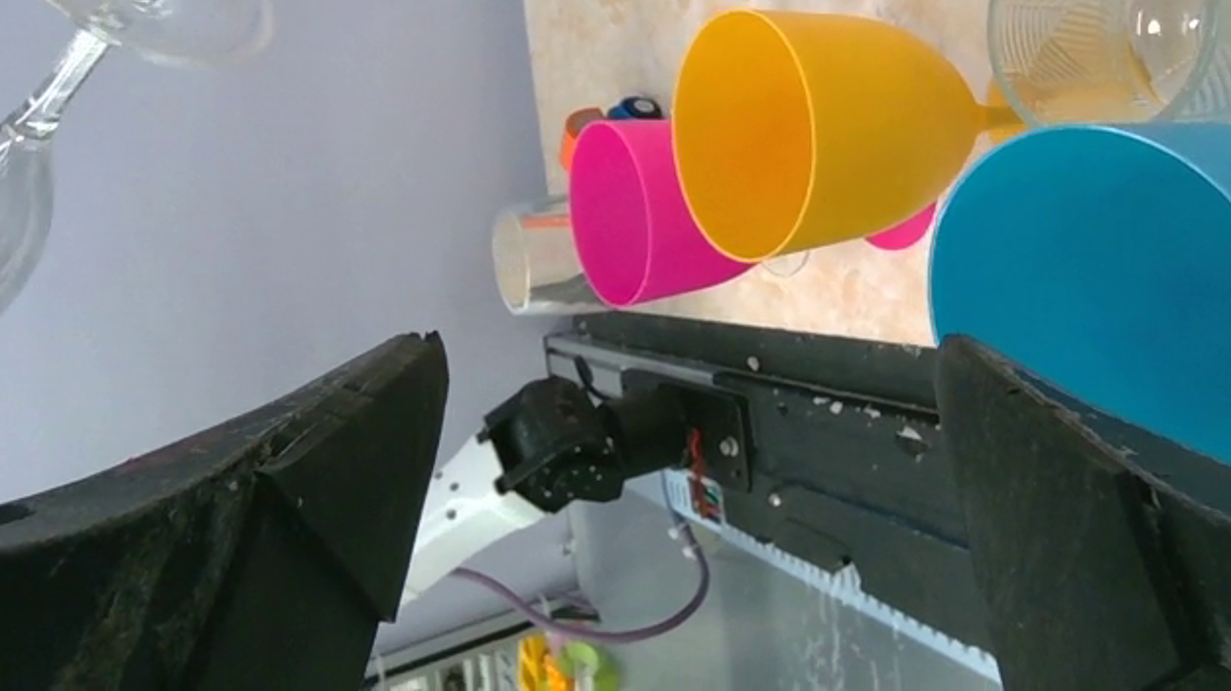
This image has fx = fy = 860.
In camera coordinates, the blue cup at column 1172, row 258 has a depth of 23.5 centimetres.
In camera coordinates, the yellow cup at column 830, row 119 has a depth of 24.6 centimetres.
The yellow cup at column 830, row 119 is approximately 7.1 centimetres in width.
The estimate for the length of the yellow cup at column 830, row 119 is 10.4 centimetres.
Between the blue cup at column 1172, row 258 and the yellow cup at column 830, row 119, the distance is 10.3 centimetres.
